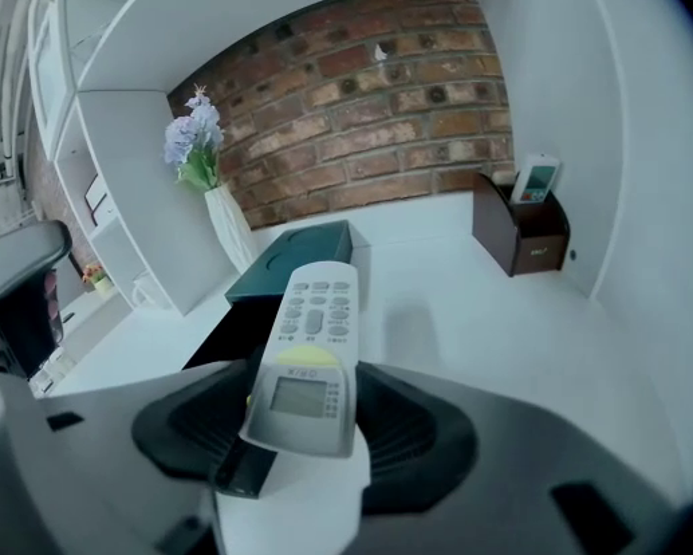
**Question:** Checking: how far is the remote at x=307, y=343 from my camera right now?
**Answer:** Along the camera's viewing axis, the remote at x=307, y=343 is 10.0 centimeters out.

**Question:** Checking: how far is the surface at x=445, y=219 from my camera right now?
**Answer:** Along the camera's viewing axis, the surface at x=445, y=219 is 39.4 centimeters out.

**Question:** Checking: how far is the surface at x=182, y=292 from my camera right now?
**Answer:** Along the camera's viewing axis, the surface at x=182, y=292 is 34.3 centimeters out.

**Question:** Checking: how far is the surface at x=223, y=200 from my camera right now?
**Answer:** Along the camera's viewing axis, the surface at x=223, y=200 is 34.2 centimeters out.

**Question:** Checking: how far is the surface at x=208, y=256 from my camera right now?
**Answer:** Along the camera's viewing axis, the surface at x=208, y=256 is 41.7 centimeters out.

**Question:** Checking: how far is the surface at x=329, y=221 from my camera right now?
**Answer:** Along the camera's viewing axis, the surface at x=329, y=221 is 42.7 centimeters out.

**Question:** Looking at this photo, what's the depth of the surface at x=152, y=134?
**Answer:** The depth of the surface at x=152, y=134 is 24.2 centimeters.

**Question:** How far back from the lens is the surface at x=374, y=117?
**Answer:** The surface at x=374, y=117 is at a depth of 36.1 centimeters.

